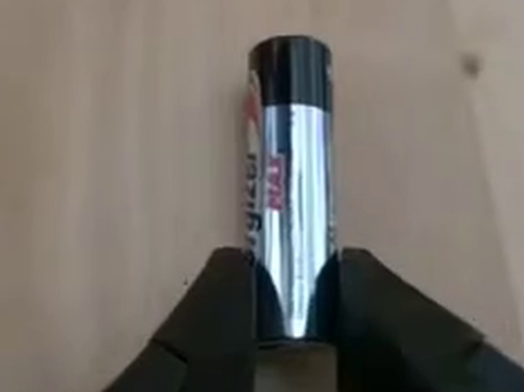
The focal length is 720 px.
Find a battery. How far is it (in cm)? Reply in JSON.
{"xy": [290, 217], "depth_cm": 10.2}
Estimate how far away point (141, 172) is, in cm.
11.1
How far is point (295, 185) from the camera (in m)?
0.104
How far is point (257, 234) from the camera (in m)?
0.103
